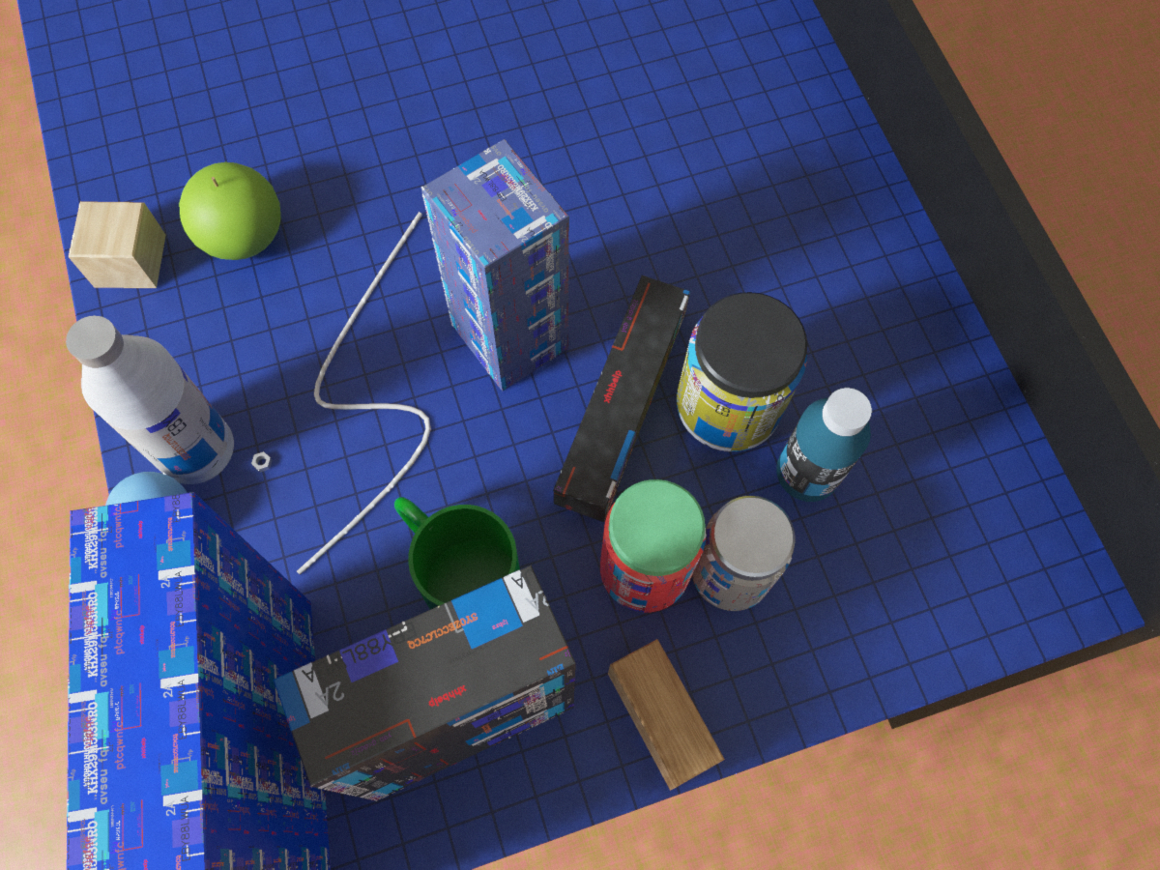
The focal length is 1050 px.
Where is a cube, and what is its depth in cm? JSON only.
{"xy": [117, 245], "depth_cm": 83.5}
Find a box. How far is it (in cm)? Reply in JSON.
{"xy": [430, 690], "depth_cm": 56.3}
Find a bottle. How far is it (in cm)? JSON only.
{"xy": [150, 401], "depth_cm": 69.1}
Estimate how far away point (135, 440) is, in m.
0.730
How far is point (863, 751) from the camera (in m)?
1.401
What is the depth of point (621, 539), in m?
0.680
